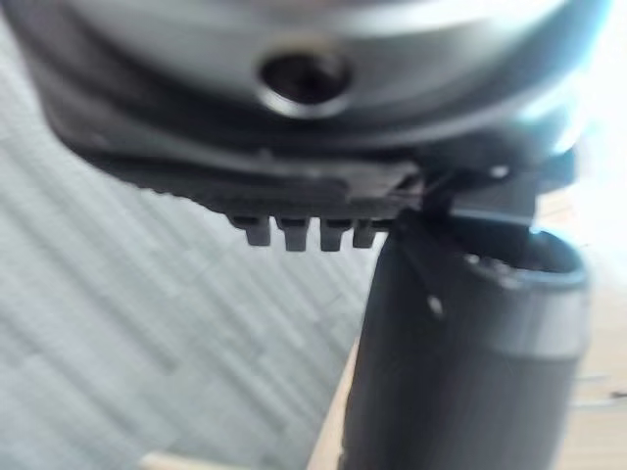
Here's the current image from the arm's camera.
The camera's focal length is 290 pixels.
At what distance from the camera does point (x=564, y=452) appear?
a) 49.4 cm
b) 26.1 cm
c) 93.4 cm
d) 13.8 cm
a)
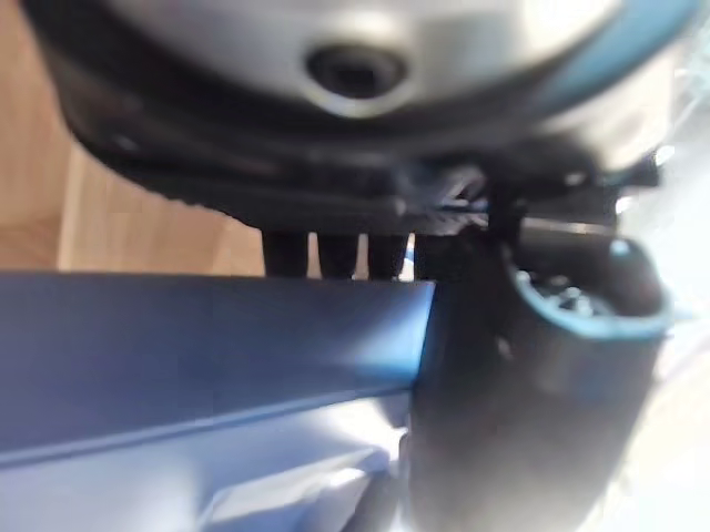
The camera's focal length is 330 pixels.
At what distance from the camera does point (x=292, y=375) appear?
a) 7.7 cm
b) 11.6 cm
a)
